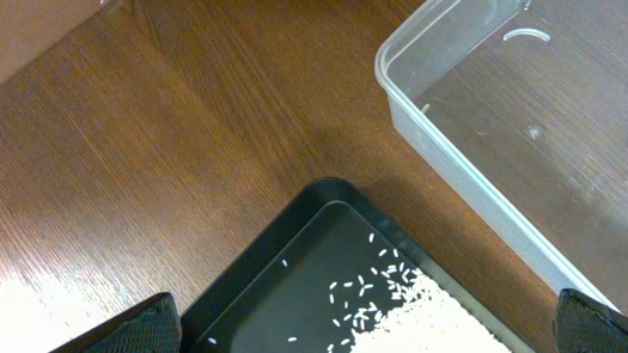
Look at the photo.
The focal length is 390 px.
The shallow black tray at (263, 305) is located 8.6 inches from the end effector's fingertips.
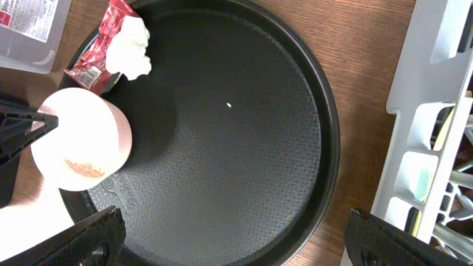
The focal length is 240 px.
The round tray at (220, 188) is located 7.9 inches from the end effector's fingertips.
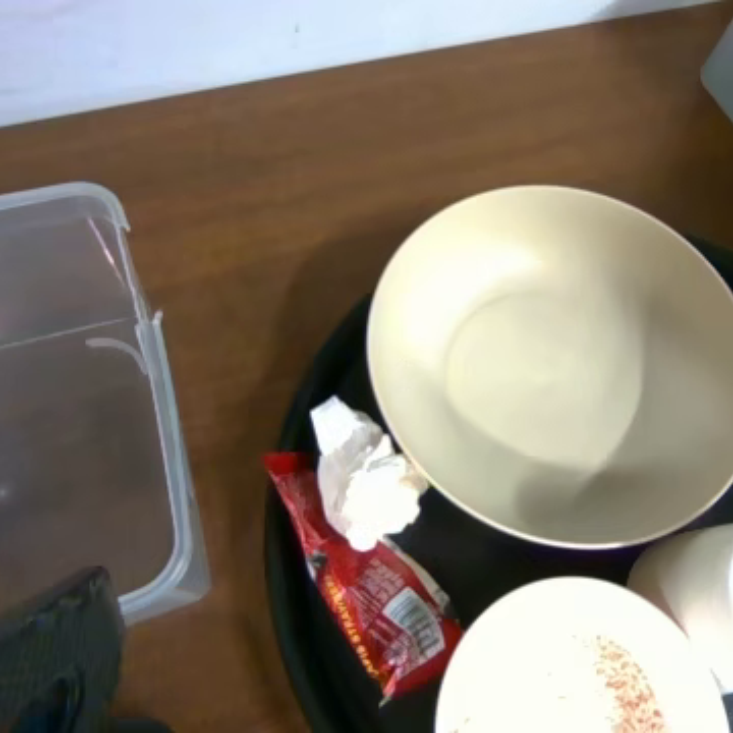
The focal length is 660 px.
The white cup at (699, 573) is located 8.6 inches from the end effector's fingertips.
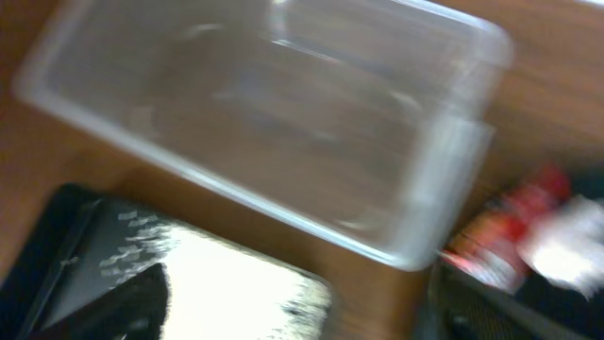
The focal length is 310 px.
The white tissue scrap at (561, 249) is located 9.4 inches from the end effector's fingertips.
